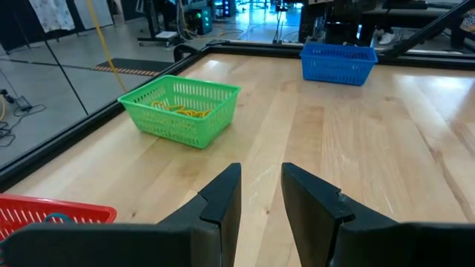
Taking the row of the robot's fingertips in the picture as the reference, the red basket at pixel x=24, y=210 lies below it.
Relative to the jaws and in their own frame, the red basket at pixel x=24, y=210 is 0.188 metres left, 0.069 metres down and 0.066 metres forward.
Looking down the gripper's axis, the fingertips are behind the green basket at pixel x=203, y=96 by 0.307 metres.
